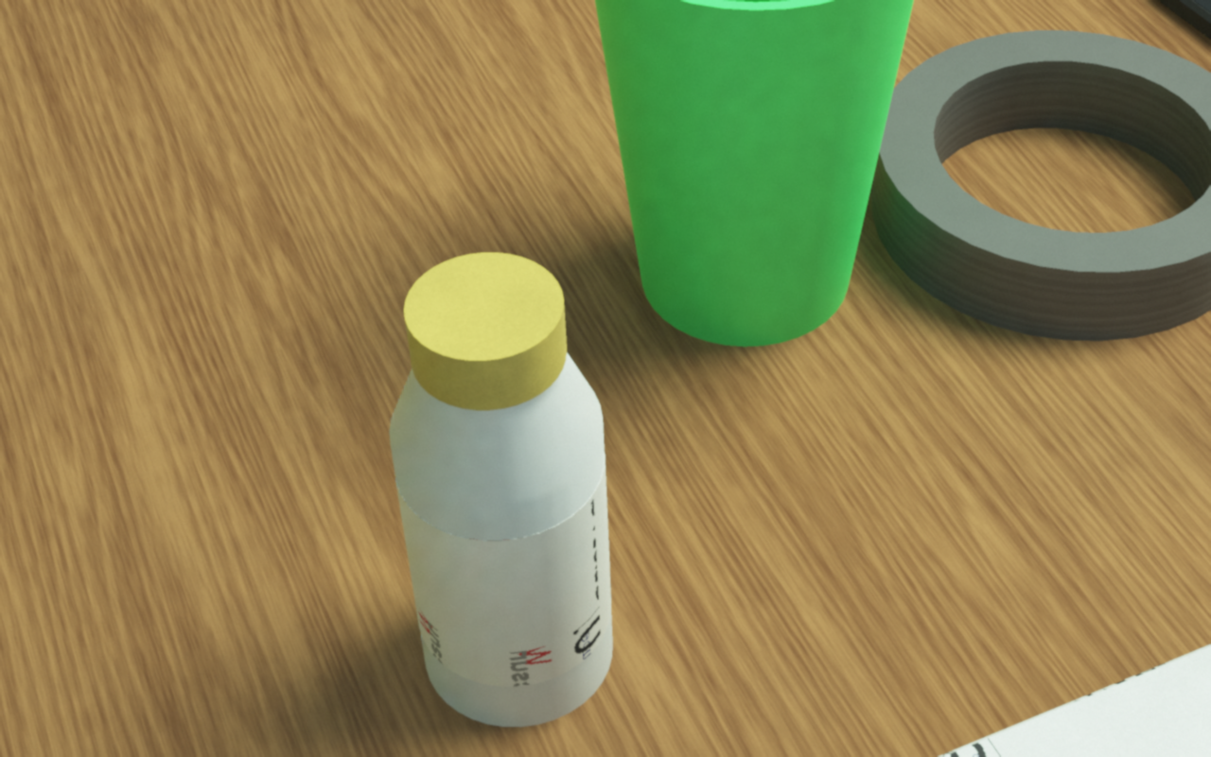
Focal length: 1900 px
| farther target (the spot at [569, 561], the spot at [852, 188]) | the spot at [852, 188] |
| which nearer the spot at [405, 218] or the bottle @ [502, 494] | the bottle @ [502, 494] |
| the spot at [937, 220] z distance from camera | 49.5 cm |
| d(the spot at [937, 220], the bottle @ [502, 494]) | 18.1 cm |
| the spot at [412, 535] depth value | 38.4 cm |
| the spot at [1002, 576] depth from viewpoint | 44.0 cm |
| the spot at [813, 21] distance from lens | 41.4 cm |
